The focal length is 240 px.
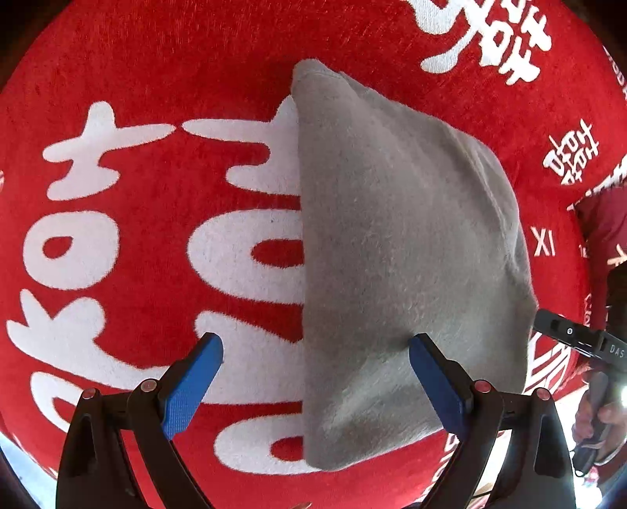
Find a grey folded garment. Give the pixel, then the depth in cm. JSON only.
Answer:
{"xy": [392, 255], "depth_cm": 12.4}

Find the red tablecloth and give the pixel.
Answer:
(156,70)

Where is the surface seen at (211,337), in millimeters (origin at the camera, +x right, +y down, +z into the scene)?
(-49, 34, 103)

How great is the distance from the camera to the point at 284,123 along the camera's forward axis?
176 mm

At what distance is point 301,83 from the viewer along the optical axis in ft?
0.46

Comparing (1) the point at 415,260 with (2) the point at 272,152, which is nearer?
(1) the point at 415,260

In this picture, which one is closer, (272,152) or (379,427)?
(379,427)

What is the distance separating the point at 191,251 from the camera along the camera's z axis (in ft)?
0.48

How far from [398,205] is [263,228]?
0.293ft

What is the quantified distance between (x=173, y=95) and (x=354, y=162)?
17.6cm

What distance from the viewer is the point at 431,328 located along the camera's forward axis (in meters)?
0.13

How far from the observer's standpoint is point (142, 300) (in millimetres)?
135

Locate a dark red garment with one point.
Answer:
(604,219)

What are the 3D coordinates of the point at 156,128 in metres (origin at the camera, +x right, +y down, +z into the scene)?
(-0.135, -0.117, 0.147)

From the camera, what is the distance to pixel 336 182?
0.13m

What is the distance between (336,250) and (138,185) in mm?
156

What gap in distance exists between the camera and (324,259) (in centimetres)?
13.0

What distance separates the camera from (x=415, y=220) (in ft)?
0.43

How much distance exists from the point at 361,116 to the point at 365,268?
10.1 cm

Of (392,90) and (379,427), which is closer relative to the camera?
(379,427)
